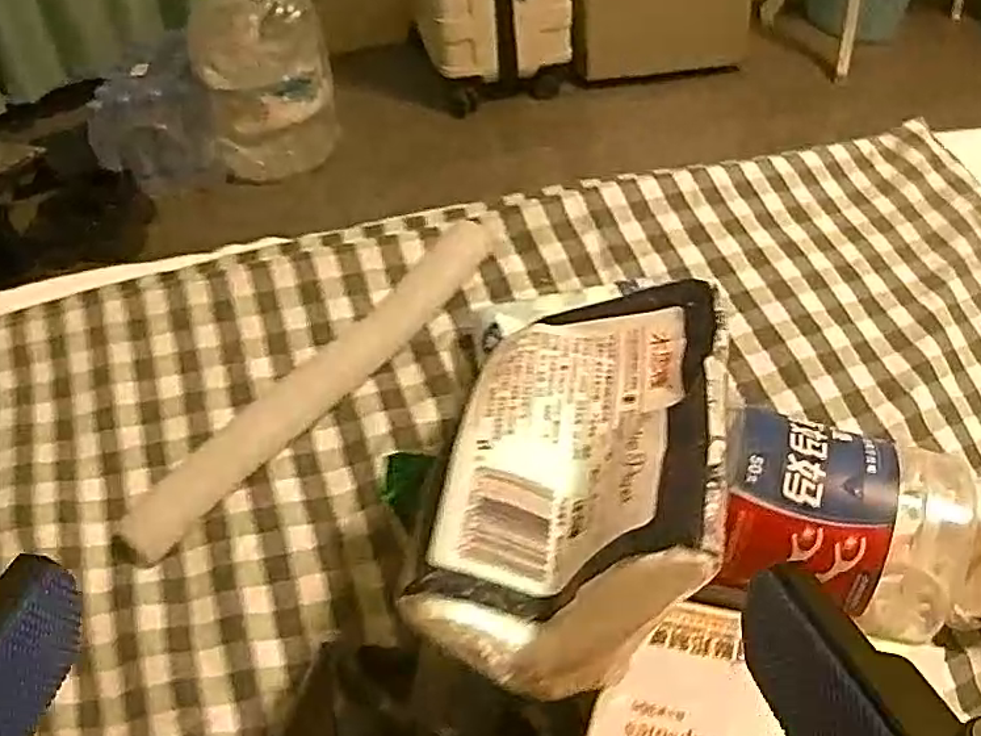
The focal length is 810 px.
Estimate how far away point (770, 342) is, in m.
0.288
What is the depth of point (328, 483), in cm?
27.3
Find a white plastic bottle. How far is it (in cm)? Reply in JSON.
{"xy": [254, 36], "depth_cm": 123.9}
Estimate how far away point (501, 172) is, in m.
1.397
